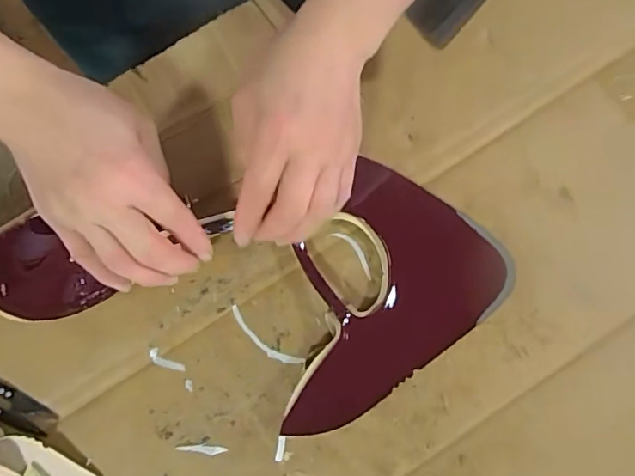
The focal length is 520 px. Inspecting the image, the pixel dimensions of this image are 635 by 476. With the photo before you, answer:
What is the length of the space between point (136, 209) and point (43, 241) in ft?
0.346

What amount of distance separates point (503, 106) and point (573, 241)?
114 millimetres

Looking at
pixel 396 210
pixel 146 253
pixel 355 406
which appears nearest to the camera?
pixel 146 253

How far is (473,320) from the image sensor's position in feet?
1.176

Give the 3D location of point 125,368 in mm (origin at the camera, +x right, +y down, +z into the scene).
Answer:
(-136, 92, 364)

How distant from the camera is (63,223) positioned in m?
0.298

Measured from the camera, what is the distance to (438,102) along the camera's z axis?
15.37 inches

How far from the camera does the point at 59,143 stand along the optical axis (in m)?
0.278

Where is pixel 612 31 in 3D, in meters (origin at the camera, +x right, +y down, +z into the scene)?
(0.228, -0.160, 0.402)

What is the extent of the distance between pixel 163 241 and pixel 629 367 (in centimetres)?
32.9

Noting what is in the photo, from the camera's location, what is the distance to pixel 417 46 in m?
0.393

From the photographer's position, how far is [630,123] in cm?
38.6

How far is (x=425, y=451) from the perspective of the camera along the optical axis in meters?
0.352

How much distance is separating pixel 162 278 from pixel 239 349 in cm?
8.0

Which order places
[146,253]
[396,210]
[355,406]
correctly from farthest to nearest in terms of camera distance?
[396,210]
[355,406]
[146,253]

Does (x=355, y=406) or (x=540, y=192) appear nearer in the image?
(x=355, y=406)

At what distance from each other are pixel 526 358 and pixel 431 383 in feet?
0.222

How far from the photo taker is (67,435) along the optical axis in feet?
1.165

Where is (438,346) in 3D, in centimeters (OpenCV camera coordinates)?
(8.3, 7.4, 35.5)

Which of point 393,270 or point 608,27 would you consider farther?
point 608,27

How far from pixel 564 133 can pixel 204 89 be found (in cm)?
27.0

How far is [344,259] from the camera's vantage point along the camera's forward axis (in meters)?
0.376

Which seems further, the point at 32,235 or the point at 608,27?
the point at 608,27
